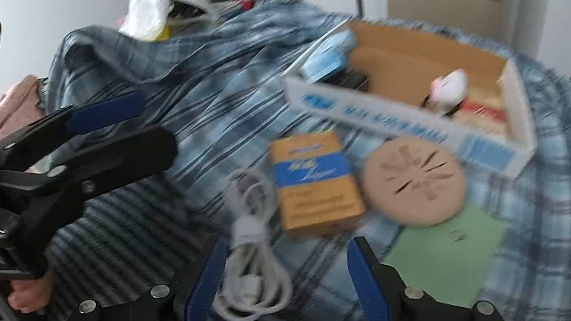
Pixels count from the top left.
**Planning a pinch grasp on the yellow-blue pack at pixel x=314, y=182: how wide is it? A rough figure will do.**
Around 6cm across.

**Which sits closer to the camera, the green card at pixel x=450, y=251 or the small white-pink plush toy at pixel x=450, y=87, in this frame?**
The green card is the nearer one.

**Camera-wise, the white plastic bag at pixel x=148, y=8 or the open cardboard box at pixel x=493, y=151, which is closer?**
That would be the open cardboard box.

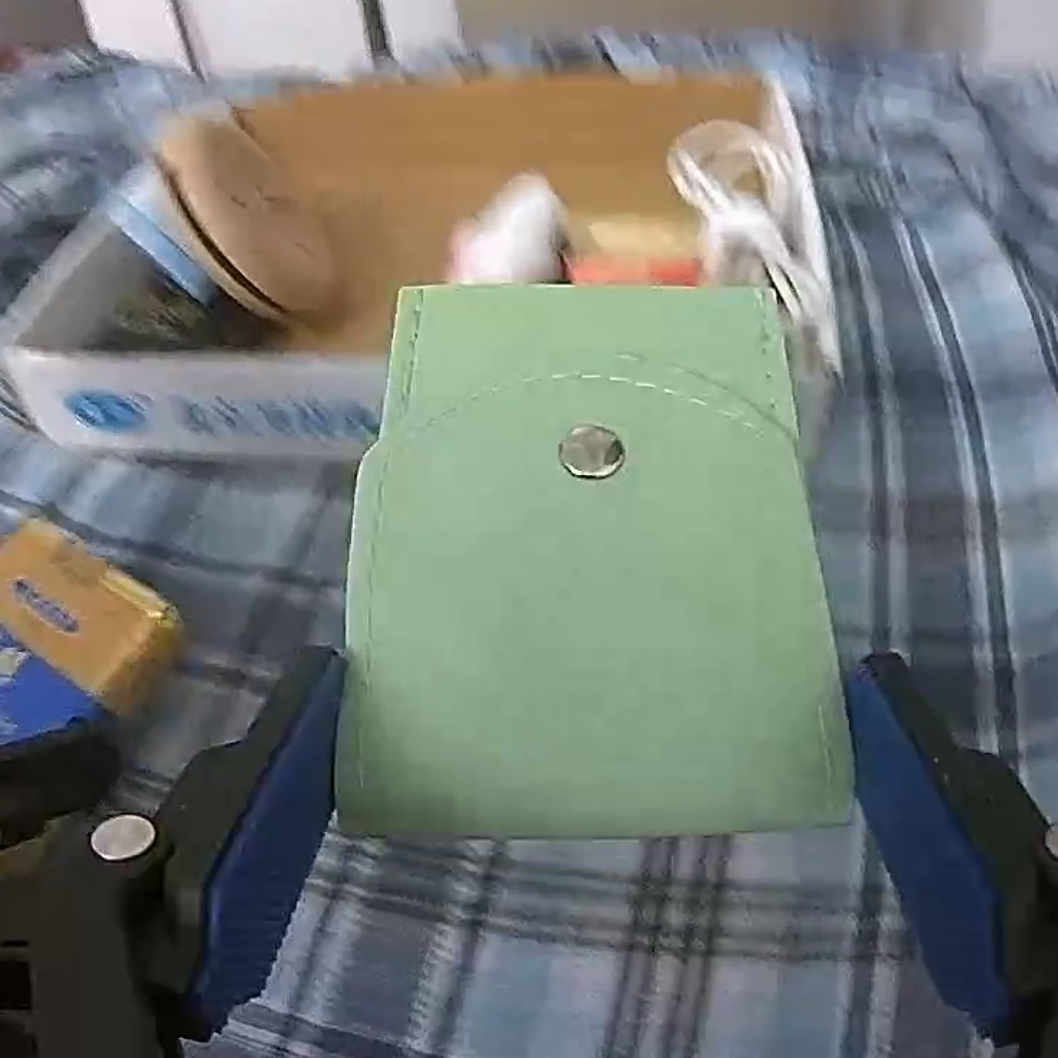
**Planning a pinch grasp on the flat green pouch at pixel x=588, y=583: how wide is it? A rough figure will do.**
Around 7cm across.

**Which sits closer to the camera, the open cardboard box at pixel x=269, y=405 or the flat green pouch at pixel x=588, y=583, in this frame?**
The flat green pouch is the nearer one.

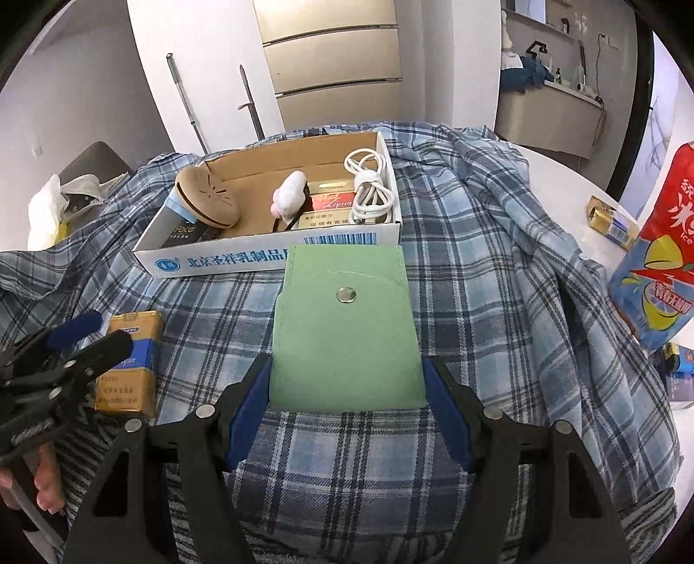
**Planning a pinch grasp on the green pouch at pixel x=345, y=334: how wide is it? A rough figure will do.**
Around 7cm across.

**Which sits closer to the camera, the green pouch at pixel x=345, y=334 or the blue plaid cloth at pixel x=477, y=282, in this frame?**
The green pouch is the nearer one.

